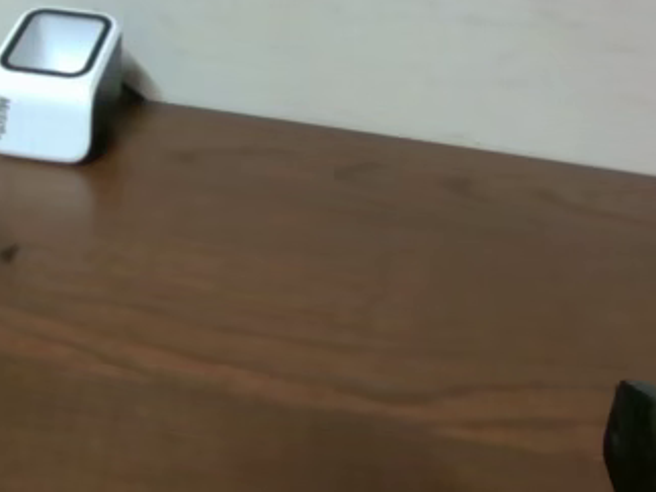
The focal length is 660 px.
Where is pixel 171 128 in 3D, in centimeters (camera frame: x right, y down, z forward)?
(-13.8, -10.3, 56.0)

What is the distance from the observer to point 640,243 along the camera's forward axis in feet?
1.665

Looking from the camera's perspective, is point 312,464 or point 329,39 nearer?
point 312,464

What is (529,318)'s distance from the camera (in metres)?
0.409

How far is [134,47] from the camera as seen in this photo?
0.581 meters

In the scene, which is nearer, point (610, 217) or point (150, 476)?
point (150, 476)

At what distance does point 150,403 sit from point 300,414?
71mm

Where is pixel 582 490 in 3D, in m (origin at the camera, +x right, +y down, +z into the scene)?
(0.111, 0.108, 0.308)

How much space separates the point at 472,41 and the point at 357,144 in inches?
5.11

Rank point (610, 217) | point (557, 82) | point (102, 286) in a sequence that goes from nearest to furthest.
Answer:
point (102, 286) < point (610, 217) < point (557, 82)

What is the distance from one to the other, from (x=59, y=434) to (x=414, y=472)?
0.517ft

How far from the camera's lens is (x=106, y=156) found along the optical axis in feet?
1.645

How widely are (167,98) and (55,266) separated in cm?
27.3

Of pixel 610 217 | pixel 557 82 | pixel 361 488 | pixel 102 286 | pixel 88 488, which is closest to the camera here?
pixel 88 488

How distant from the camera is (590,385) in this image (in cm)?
36.7

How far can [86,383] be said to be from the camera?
311 millimetres

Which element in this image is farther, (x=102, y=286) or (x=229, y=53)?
(x=229, y=53)

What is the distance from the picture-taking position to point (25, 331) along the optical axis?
1.092 ft

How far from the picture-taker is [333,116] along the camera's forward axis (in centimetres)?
60.6

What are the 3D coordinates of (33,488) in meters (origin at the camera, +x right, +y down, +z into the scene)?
(-0.120, 0.099, 0.261)

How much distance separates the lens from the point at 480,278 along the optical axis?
437 millimetres

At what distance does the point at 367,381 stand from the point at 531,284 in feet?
0.506

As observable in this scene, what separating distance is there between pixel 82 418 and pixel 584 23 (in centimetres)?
48.5
